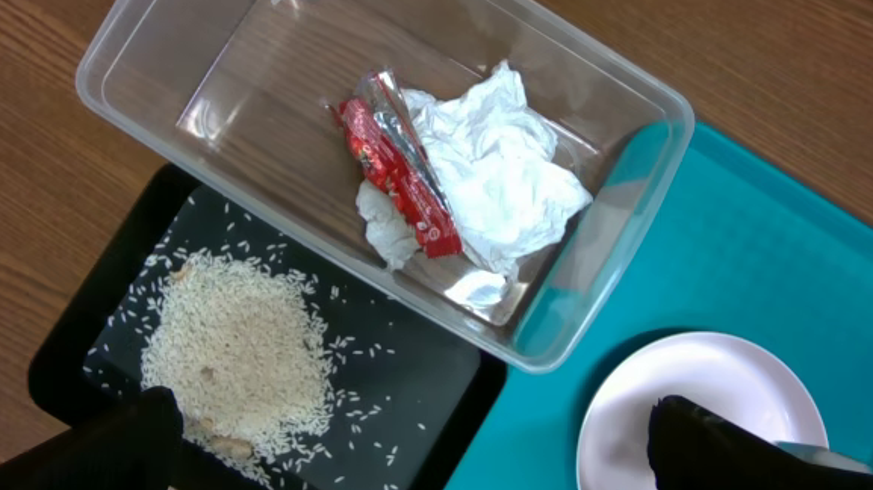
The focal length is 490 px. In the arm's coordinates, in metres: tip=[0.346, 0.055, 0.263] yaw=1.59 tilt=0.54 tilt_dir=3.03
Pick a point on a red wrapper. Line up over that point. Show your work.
Red wrapper: pixel (388, 150)
Going straight down, the gripper lands at: (389, 316)
Offset right in the picture ≈ -0.003 m
Offset up in the picture ≈ 0.112 m
Picture right, in the arm's axes = (cos(yaw), sin(yaw)) = (cos(1.59), sin(1.59)) = (-0.019, 1.000)
Picture up, in the arm's axes = (-sin(yaw), cos(yaw)) = (-1.000, -0.019)
Move = offset right * picture right + offset up * picture up = -0.003 * (-0.019, 1.000) + 0.112 * (-1.000, -0.019) = (-0.112, -0.005) m
Target = tip + move = (0.346, 0.055) + (-0.112, -0.005) = (0.234, 0.050) m
Distance to move = sqrt((-0.112)^2 + (-0.005)^2) = 0.112 m
Lined up before the move (within 0.02 m)? 0.112 >= 0.02, so no
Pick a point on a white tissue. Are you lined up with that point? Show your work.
White tissue: pixel (515, 195)
Going straight down, the gripper lands at: (389, 316)
Offset right in the picture ≈ 0.087 m
Offset up in the picture ≈ 0.087 m
Picture right, in the arm's axes = (cos(yaw), sin(yaw)) = (cos(1.59), sin(1.59)) = (-0.019, 1.000)
Picture up, in the arm's axes = (-sin(yaw), cos(yaw)) = (-1.000, -0.019)
Move = offset right * picture right + offset up * picture up = 0.087 * (-0.019, 1.000) + 0.087 * (-1.000, -0.019) = (-0.089, 0.085) m
Target = tip + move = (0.346, 0.055) + (-0.089, 0.085) = (0.257, 0.140) m
Distance to move = sqrt((-0.089)^2 + 0.085^2) = 0.123 m
Lined up (within 0.02 m)? 0.123 >= 0.02, so no
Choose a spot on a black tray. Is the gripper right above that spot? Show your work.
Black tray: pixel (441, 378)
Going straight down, the gripper lands at: (389, 316)
Offset right in the picture ≈ 0.039 m
Offset up in the picture ≈ -0.046 m
Picture right, in the arm's axes = (cos(yaw), sin(yaw)) = (cos(1.59), sin(1.59)) = (-0.019, 1.000)
Picture up, in the arm's axes = (-sin(yaw), cos(yaw)) = (-1.000, -0.019)
Move = offset right * picture right + offset up * picture up = 0.039 * (-0.019, 1.000) + (-0.046) * (-1.000, -0.019) = (0.045, 0.040) m
Target = tip + move = (0.346, 0.055) + (0.045, 0.040) = (0.391, 0.095) m
Distance to move = sqrt(0.045^2 + 0.040^2) = 0.060 m
Lined up (within 0.02 m)? 0.060 >= 0.02, so no
